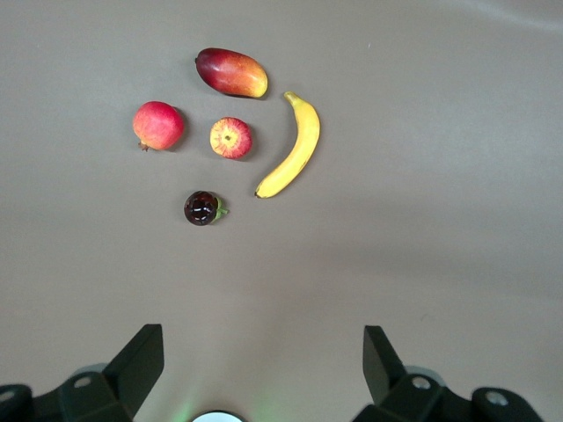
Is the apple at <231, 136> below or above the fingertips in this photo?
above
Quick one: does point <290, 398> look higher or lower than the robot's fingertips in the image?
lower
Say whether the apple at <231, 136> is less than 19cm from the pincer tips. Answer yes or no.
no
